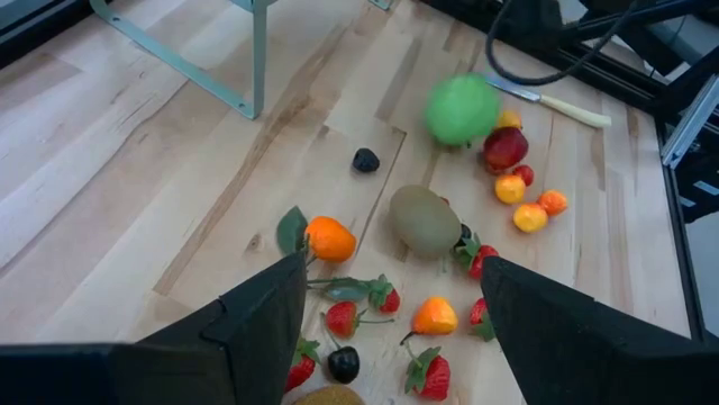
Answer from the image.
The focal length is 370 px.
Operator: Determine the physical width of the orange fruit seen at (530, 217). I need it in inches.
Robot: Roughly 1.2 in.
Operator: Please report the distance between the lens and the orange fruit seen at (530, 217). I need it in inches.
Robot: Roughly 14.7 in.
